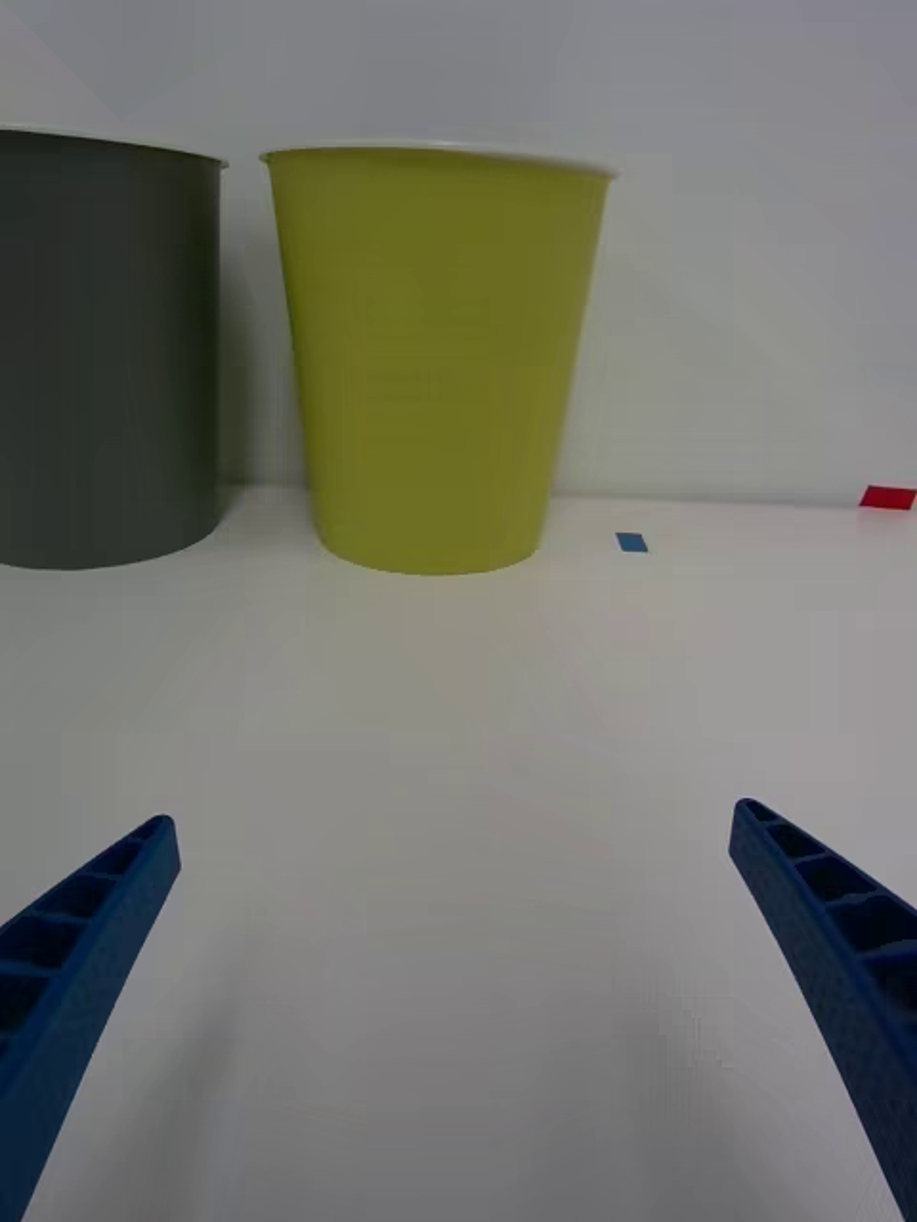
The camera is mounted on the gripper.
**Question:** what is distance between the light green bin at <434, 337> and the gray bin at <109, 287>
1: 53 mm
2: 172 mm
3: 96 mm
4: 308 mm
**Answer:** 2

**Question:** In the real world, how wide is the light green bin at <434, 337>?
1: 165 mm
2: 274 mm
**Answer:** 1

**Question:** Quick one: depth of the gray bin at <109, 287>?
1: 389 mm
2: 217 mm
**Answer:** 1

